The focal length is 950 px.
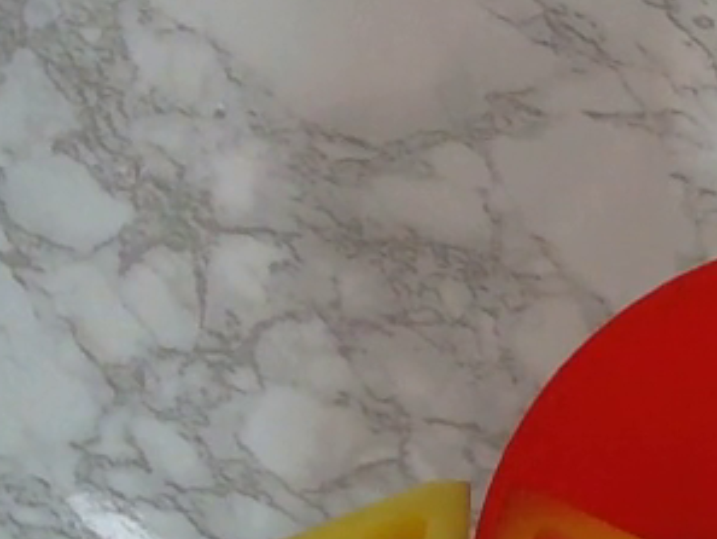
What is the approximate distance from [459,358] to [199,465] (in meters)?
0.074

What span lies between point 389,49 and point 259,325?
0.275 ft

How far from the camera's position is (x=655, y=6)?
0.821 ft

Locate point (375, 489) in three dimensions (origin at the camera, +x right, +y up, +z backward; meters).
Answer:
(0.005, -0.056, -0.252)

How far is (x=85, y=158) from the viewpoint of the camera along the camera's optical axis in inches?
10.96

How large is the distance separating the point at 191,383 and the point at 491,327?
0.267ft

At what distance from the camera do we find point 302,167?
265mm

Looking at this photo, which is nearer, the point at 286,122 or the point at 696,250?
the point at 696,250

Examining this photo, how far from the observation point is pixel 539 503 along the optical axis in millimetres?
87

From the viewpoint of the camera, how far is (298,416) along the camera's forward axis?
0.258 m

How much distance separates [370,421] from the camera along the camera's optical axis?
0.254 m

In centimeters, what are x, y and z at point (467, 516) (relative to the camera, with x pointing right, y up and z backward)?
(1.0, -2.2, -8.6)

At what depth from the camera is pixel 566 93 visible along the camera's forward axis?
253 millimetres

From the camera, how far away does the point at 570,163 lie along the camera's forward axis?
25.0 centimetres

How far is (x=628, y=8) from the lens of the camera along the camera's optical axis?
0.826 feet

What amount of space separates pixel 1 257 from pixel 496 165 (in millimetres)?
141

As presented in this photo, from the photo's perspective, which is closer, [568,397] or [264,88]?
[568,397]

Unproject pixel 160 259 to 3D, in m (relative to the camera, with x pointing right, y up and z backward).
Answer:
(-0.054, 0.003, -0.270)

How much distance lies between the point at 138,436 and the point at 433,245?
9.3 cm

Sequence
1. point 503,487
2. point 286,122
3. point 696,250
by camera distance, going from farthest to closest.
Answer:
point 286,122 → point 696,250 → point 503,487

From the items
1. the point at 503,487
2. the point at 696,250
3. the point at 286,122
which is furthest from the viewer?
the point at 286,122

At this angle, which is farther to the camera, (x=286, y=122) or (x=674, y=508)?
(x=286, y=122)
